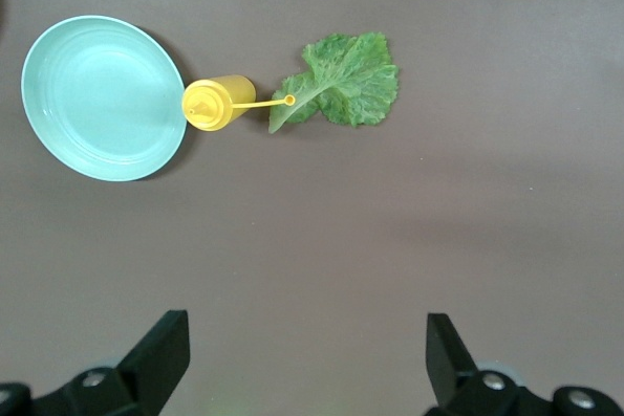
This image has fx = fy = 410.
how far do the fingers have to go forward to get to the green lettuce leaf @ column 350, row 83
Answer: About 13.4 inches
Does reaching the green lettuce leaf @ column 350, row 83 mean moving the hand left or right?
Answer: Right
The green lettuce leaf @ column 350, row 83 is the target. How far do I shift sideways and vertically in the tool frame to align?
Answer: Right: 1.1 inches and up: 5.2 inches
